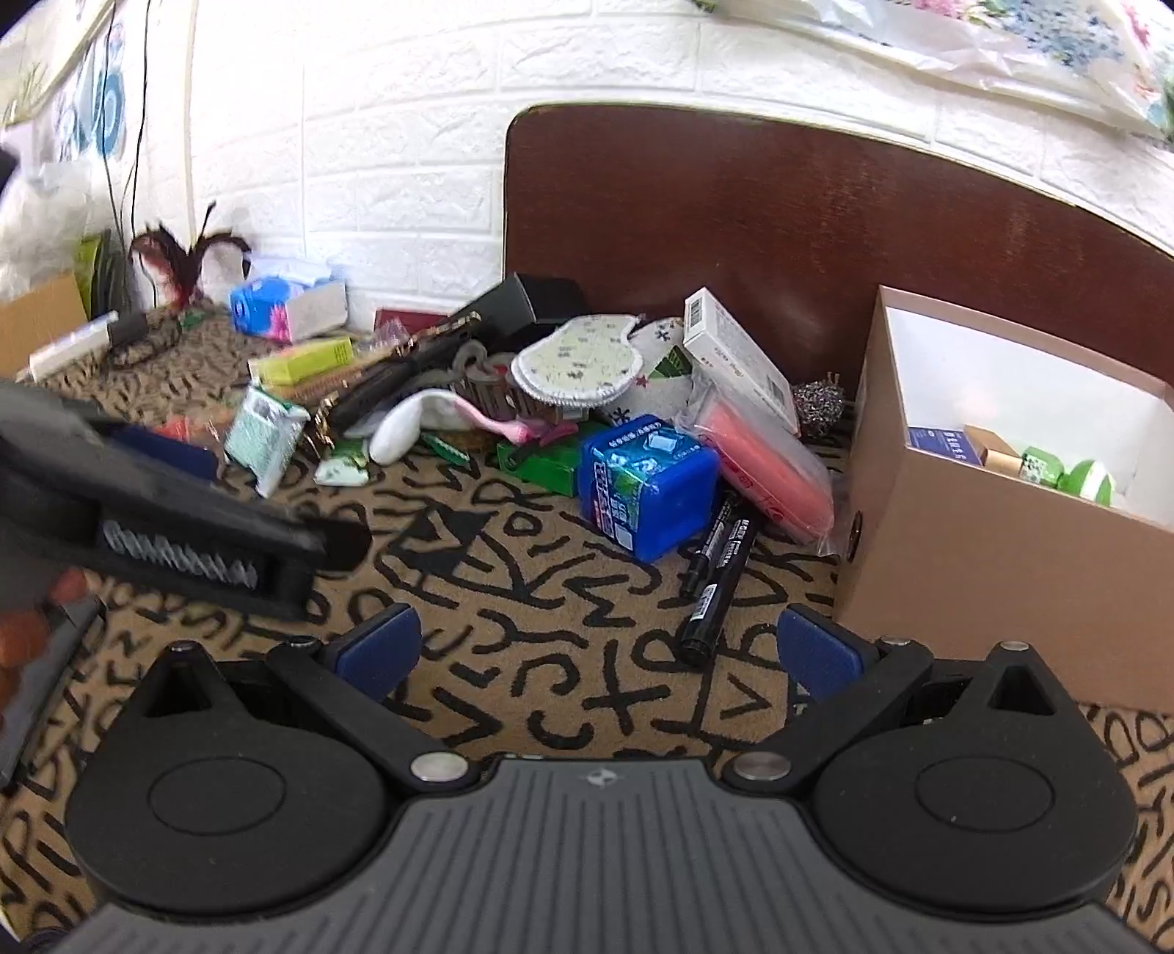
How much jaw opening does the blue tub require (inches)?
3.2 inches.
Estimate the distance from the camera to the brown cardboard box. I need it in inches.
7.1 inches.
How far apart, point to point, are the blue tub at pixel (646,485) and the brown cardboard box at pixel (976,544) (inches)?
6.1 inches.
